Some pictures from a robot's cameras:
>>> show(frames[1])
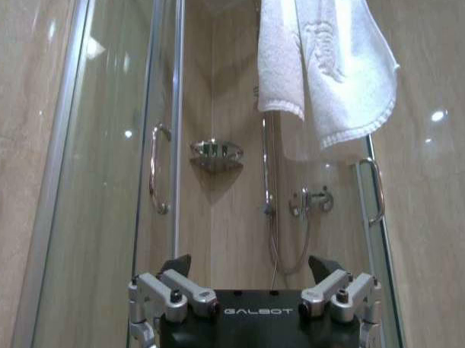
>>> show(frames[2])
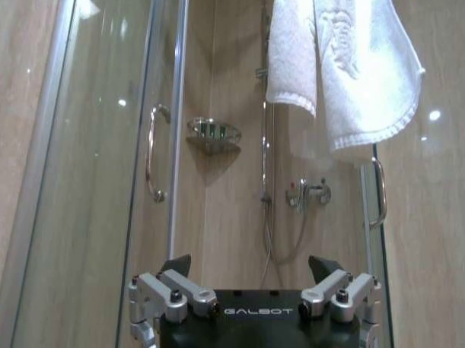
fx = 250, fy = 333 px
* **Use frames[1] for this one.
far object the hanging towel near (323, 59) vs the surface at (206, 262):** surface at (206, 262)
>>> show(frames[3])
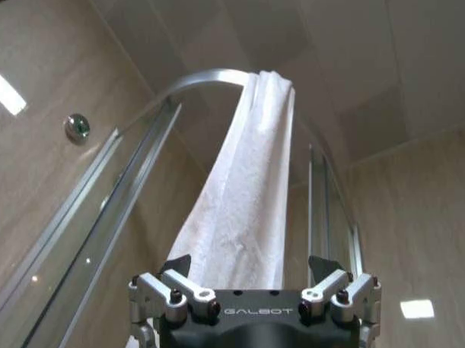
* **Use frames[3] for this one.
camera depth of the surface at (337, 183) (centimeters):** 97.6
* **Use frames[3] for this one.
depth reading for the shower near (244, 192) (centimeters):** 48.6
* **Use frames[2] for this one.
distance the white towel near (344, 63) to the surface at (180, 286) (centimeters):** 44.4
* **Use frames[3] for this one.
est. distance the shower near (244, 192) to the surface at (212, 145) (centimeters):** 102.1
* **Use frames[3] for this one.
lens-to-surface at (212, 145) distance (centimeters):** 148.6
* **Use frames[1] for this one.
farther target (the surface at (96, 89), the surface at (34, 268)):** surface at (96, 89)
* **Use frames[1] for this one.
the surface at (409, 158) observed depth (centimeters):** 96.8
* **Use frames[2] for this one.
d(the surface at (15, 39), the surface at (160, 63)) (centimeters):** 41.8
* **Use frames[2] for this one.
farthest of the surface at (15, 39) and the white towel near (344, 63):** surface at (15, 39)
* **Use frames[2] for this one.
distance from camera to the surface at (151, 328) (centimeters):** 13.7
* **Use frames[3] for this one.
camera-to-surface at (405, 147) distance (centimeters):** 117.6
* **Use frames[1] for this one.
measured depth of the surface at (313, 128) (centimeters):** 47.5
